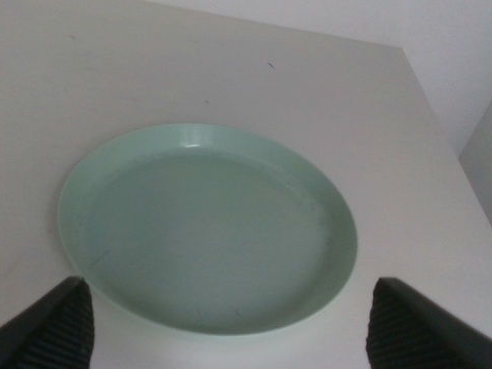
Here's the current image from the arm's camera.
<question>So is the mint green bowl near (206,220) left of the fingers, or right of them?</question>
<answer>left</answer>
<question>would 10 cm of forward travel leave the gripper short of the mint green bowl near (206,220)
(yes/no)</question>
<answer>yes</answer>
